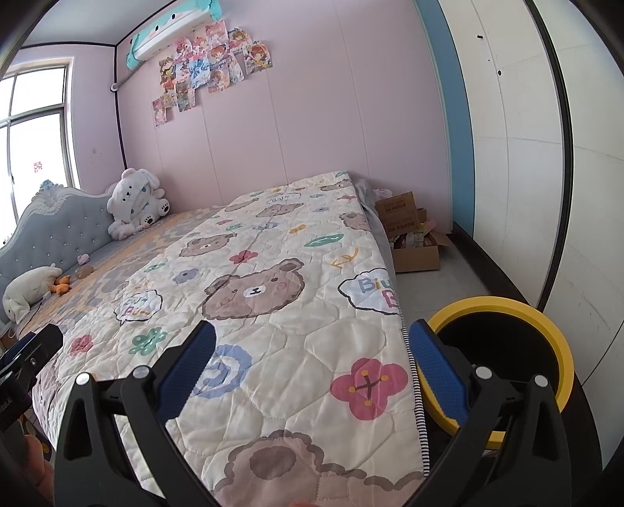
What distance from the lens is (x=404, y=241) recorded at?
154.7cm

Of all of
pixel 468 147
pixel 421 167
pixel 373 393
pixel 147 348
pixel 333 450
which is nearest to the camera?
pixel 333 450

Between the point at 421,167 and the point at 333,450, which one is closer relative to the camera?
the point at 333,450

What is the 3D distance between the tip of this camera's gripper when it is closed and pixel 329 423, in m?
0.154

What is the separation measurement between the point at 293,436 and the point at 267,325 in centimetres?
19.6

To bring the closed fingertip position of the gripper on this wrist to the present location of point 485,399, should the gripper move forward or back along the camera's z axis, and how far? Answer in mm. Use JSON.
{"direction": "back", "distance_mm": 85}

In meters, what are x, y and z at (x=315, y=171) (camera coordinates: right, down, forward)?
(0.017, -0.587, 1.669)

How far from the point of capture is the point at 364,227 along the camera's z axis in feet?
2.282

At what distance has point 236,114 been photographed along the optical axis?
5.093 ft

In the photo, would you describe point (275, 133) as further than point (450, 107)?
Yes

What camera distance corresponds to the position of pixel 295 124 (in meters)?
1.532

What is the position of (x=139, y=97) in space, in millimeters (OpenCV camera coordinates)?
(-1739, -1556, 1532)

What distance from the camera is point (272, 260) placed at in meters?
0.594

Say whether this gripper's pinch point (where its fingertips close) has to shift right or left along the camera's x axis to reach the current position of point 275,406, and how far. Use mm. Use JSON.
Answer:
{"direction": "left", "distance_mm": 43}

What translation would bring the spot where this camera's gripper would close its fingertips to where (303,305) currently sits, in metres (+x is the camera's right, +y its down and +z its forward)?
(-0.018, 0.052, 0.272)

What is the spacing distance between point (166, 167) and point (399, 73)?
210.4 cm

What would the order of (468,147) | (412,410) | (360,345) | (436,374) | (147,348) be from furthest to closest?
(468,147) → (147,348) → (360,345) → (412,410) → (436,374)

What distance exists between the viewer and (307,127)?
1.528 m

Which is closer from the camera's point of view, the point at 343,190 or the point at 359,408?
the point at 359,408

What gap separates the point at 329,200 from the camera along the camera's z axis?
3.552 feet

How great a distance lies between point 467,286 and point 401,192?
2.649 feet

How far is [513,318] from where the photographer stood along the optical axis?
0.303 meters

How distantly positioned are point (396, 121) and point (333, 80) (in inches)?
20.33

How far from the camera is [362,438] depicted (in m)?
0.175

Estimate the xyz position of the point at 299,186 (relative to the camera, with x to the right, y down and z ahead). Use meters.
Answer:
(-0.094, -0.457, 1.608)

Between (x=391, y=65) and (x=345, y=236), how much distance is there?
143.6 cm

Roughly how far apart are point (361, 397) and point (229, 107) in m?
1.965
